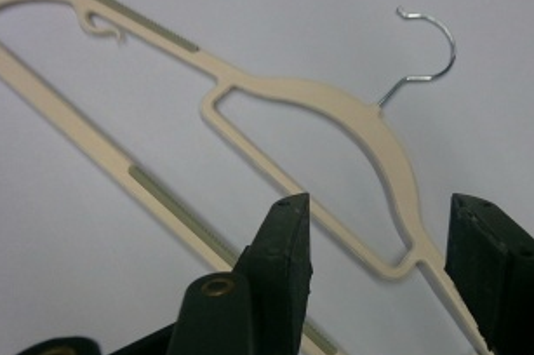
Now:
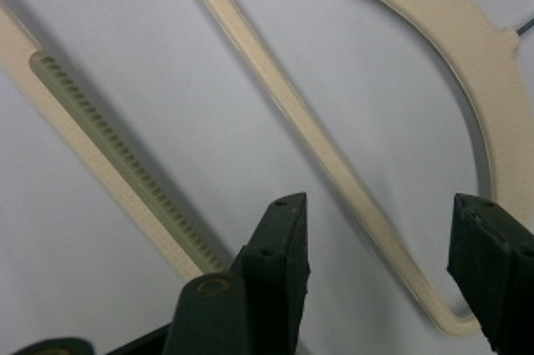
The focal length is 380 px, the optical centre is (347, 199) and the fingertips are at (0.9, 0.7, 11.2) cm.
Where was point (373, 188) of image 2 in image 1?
[329, 208]
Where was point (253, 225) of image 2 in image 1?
[253, 226]
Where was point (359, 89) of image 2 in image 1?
[301, 152]
